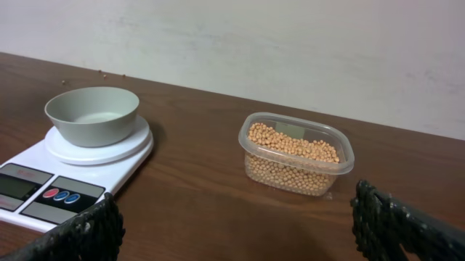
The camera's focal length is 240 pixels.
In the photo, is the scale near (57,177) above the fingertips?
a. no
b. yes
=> b
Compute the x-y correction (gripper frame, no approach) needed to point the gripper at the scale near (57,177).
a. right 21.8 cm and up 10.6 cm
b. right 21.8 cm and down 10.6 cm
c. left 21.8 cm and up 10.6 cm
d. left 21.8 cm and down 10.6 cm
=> d
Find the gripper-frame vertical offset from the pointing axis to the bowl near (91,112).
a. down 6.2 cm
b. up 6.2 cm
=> a
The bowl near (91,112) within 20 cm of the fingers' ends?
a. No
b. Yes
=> a
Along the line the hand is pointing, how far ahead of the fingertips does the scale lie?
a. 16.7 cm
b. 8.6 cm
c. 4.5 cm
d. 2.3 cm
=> a
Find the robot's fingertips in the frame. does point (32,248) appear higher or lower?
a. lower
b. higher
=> a
